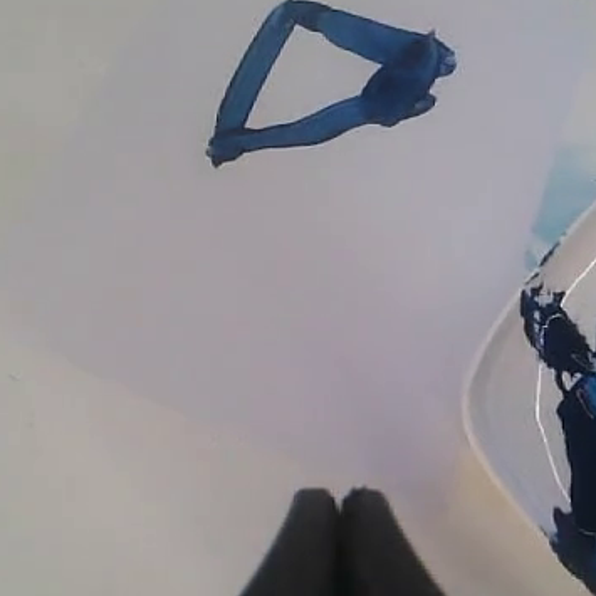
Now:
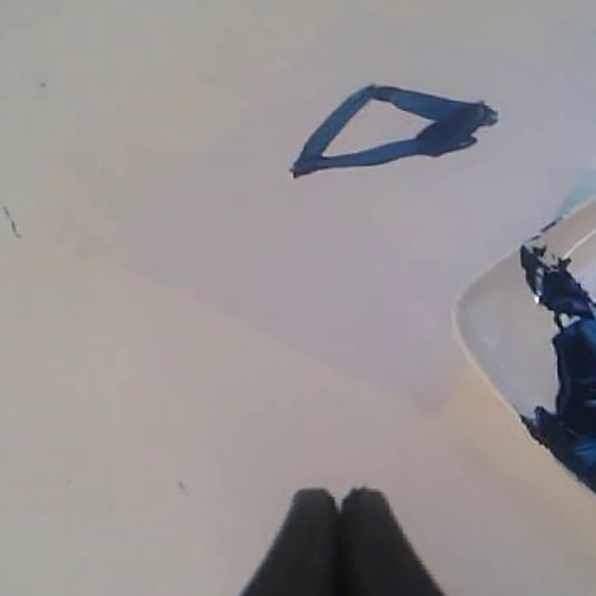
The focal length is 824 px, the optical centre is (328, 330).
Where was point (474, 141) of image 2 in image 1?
[432, 102]
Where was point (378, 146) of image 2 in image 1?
[317, 111]
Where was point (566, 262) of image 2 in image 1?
[560, 296]
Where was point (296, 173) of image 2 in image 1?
[215, 159]
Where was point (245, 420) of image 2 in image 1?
[222, 567]
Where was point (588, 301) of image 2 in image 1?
[587, 350]
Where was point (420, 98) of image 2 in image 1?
[355, 24]
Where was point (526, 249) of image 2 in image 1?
[525, 293]
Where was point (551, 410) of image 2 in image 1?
[567, 510]
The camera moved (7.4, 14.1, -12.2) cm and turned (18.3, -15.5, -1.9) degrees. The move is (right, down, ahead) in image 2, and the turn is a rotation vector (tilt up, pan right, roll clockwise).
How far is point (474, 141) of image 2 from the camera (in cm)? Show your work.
In image 1: (432, 102)
Lens distortion: small
With the camera's turn undone = (432, 102) rotated by (-18.3, 15.5, 1.9) degrees = (670, 373)
Parallax in y = 373 - 141 = 232 px
Pixels from centre = 373 - 330 = 43 px
Depth = (focal length × move down - pixels from centre × move ahead) / parallax = (824 × 14.1 - 43 × (-12.2)) / 232 = (11618.4 - (-524.6)) / 232 = 12143 / 232 = 52.3 cm
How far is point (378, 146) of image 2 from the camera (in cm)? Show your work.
In image 1: (317, 111)
Lens distortion: small
With the camera's turn undone = (317, 111) rotated by (-18.3, 15.5, 1.9) degrees = (546, 381)
Parallax in y = 381 - 146 = 235 px
Pixels from centre = 381 - 330 = 51 px
Depth = (focal length × move down - pixels from centre × move ahead) / parallax = (824 × 14.1 - 51 × (-12.2)) / 235 = (11618.4 - (-622.2)) / 235 = 12240.6 / 235 = 52.1 cm
